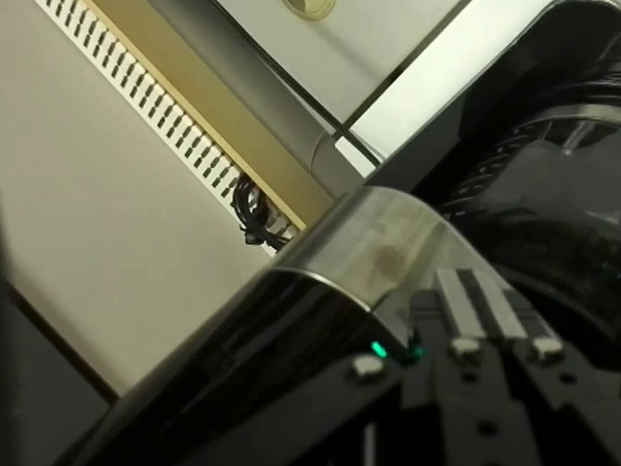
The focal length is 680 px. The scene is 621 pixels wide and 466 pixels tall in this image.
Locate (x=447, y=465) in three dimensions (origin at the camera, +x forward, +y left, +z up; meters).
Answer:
(0.090, -0.018, -0.031)

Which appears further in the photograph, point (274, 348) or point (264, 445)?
point (274, 348)

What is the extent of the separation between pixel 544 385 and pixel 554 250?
0.141 m

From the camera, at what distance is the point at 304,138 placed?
661 mm

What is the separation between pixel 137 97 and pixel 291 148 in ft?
0.481

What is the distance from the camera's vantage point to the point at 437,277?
16.4 centimetres

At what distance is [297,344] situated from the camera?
16.5 centimetres

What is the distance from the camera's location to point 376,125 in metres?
0.499

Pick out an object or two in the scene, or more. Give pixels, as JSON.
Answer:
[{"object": "silver band", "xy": [370, 249]}]

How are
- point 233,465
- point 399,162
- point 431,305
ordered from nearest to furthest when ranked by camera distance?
point 233,465, point 431,305, point 399,162

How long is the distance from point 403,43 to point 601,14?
11.57 inches

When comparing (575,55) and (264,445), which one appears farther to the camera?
(575,55)

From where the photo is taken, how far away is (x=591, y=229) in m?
0.255

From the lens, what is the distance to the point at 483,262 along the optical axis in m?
0.191

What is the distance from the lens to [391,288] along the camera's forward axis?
0.561 feet

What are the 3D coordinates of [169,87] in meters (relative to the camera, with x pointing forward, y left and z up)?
(0.599, 0.121, 0.126)

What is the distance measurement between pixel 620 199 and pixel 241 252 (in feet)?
1.330

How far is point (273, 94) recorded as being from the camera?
2.224 feet
